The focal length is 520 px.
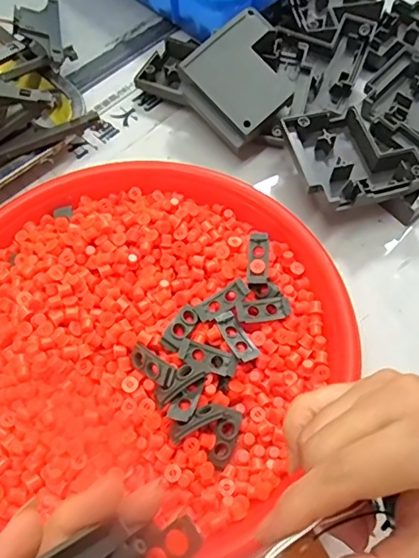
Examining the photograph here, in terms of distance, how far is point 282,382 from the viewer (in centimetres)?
30.9

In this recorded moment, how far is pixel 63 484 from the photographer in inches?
10.59

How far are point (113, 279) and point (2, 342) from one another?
2.91 inches

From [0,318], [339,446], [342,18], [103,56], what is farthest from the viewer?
[103,56]

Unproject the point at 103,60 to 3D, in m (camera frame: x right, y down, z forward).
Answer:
(-0.093, -0.192, 0.459)

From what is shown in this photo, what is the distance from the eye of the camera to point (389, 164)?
1.193 feet

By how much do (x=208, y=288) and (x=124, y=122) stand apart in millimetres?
177

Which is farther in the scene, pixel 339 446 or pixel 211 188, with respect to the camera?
pixel 211 188

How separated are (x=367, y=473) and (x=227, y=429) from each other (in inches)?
5.02

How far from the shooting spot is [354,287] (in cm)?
35.3

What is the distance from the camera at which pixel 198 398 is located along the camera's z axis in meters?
0.29

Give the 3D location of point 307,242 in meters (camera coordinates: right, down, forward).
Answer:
(0.064, -0.024, 0.336)

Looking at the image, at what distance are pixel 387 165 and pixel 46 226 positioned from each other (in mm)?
240

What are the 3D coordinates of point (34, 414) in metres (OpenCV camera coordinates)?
(-0.095, 0.074, 0.281)

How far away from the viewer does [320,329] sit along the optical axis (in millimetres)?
318

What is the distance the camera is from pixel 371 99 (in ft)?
1.36

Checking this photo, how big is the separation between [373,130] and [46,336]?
288 millimetres

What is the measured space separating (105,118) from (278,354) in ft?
0.80

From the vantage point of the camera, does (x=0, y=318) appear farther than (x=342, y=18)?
No

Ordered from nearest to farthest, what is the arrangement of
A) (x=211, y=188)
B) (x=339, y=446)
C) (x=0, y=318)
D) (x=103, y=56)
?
(x=339, y=446) < (x=0, y=318) < (x=211, y=188) < (x=103, y=56)

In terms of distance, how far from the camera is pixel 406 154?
1.175 ft

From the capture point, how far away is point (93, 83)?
17.47 inches

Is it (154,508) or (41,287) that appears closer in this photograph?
(154,508)
